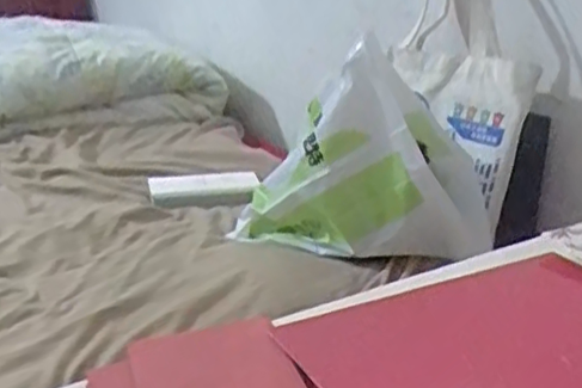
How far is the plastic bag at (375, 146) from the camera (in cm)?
85.4
